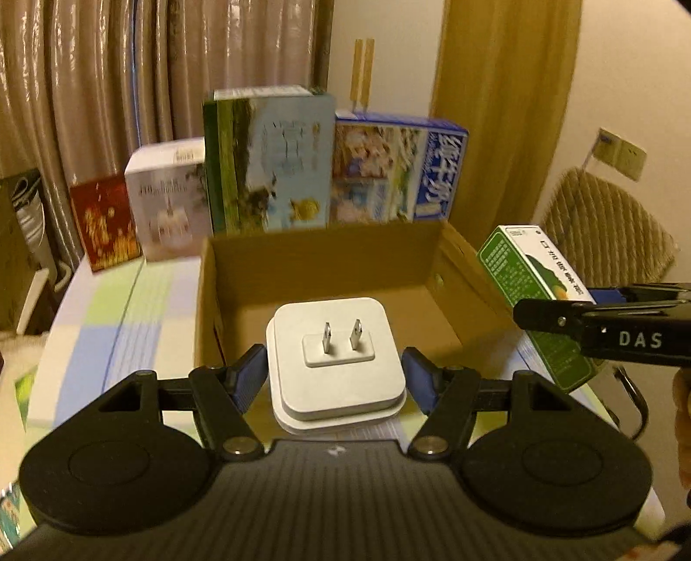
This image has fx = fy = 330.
Prompt: Please report the distance between the lens and the open cardboard box at pixel (323, 267).
Response: Depth: 449 millimetres.

Prompt: What's the distance to the white plug adapter at pixel (335, 358) from the camera position?
Response: The depth is 134 millimetres.

Prompt: Where along the depth axis is pixel (538, 439), counting from the camera?
Response: Around 55 millimetres.

Prompt: From where this photo was taken, how far away is pixel (164, 51)?
Response: Roughly 894 millimetres from the viewpoint.

Prompt: Say the depth of pixel (408, 330).
Response: Estimated at 465 millimetres.

